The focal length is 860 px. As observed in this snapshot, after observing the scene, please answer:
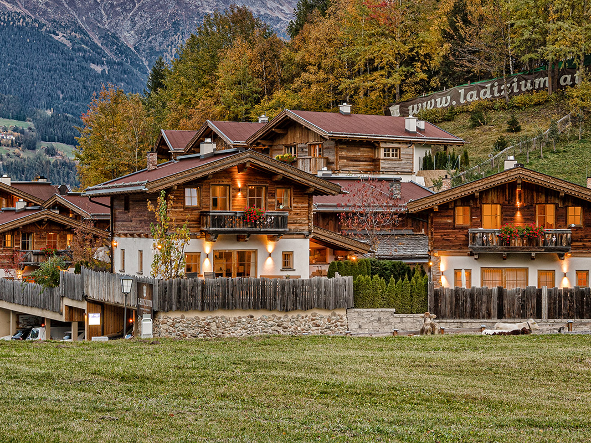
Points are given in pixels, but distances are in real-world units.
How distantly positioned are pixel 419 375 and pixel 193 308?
1244 cm

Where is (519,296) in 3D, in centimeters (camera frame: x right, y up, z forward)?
(825, -276, 3143)

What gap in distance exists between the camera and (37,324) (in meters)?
47.0

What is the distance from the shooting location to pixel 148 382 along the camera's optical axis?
16856mm

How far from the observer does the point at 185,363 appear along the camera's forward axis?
19930 mm

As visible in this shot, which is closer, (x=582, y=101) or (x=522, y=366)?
(x=522, y=366)

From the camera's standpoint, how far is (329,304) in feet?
101

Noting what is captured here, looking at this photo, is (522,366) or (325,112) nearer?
(522,366)

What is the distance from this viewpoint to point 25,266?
48.0 metres

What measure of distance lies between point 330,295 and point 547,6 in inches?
2177

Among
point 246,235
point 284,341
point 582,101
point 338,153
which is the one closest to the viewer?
point 284,341

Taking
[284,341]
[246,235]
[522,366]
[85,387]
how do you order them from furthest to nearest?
[246,235] → [284,341] → [522,366] → [85,387]

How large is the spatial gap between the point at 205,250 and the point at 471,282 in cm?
1181

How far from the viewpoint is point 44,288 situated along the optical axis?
39.7 m

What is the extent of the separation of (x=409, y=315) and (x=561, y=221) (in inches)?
400

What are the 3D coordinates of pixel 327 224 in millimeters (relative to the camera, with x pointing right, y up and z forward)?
(1676, -159, 44637)

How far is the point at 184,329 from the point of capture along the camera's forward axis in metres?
29.6

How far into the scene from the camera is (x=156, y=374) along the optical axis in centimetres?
1792

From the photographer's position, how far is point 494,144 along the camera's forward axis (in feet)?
218

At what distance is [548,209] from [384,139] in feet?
61.1

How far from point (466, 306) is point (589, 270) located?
9.36m

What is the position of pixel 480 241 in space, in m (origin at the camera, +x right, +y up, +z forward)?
(7.92, -0.84, 36.61)

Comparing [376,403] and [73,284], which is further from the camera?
[73,284]
